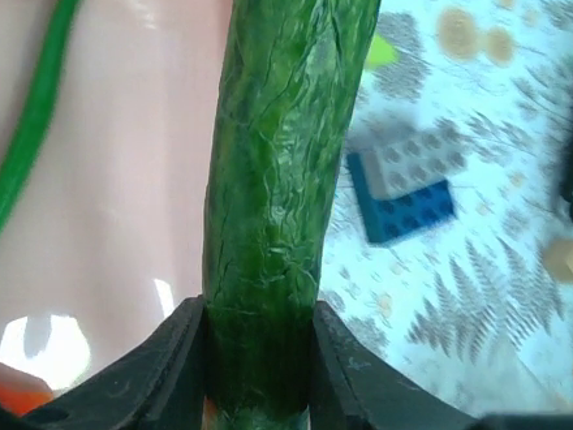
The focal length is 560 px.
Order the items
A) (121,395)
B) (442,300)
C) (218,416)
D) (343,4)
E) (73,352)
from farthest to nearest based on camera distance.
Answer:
1. (442,300)
2. (73,352)
3. (218,416)
4. (343,4)
5. (121,395)

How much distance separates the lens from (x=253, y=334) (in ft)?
0.387

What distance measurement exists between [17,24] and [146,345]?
0.248 meters

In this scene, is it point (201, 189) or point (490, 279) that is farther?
point (490, 279)

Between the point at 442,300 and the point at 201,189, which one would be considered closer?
the point at 201,189

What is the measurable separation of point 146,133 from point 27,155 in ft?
0.215

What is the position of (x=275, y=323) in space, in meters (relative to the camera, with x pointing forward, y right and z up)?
(0.118, -0.002, -0.023)

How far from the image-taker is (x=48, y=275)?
0.290m

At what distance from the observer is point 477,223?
423 millimetres

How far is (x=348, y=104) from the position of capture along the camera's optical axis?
11.1 centimetres

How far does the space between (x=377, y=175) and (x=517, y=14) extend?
20.5 centimetres

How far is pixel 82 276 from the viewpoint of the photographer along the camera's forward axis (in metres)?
0.298

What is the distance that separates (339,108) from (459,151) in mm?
276

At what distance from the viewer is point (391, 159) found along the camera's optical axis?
1.122 ft

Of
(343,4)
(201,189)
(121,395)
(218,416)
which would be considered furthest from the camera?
(201,189)

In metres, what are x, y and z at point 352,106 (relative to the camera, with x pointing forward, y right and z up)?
(0.113, 0.013, 0.022)

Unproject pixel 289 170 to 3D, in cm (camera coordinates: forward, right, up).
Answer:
(10.8, 0.0, 0.8)

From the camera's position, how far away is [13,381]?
0.280 meters

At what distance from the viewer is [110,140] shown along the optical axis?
30.7 centimetres

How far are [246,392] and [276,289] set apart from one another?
1.01 inches

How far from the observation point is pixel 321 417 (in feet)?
0.341

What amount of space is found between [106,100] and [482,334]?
1.026 ft

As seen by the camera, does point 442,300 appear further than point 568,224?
No
